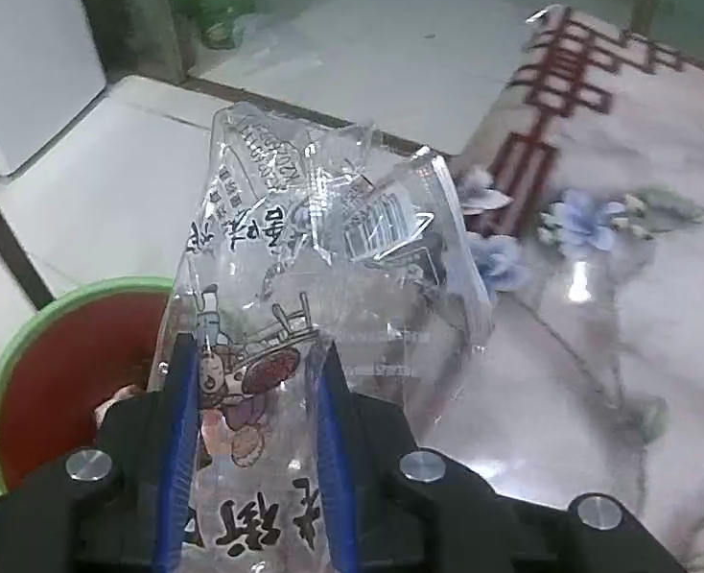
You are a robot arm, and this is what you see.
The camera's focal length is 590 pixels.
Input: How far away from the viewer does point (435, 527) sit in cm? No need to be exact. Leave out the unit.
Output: 7
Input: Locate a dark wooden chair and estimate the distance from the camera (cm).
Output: No dark wooden chair in view.
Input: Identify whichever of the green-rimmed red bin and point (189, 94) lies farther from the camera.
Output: point (189, 94)
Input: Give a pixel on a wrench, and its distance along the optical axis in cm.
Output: Wrench not visible.
